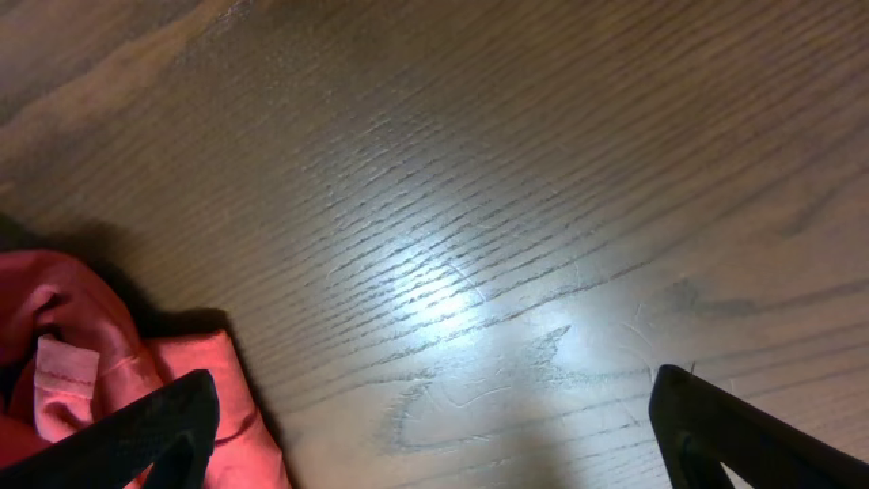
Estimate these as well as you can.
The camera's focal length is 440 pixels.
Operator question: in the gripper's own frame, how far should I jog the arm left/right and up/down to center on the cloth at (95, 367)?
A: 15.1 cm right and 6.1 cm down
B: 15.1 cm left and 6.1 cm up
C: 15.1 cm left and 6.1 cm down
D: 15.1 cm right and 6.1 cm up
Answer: C: 15.1 cm left and 6.1 cm down
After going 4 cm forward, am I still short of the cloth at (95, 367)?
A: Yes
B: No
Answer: A: Yes
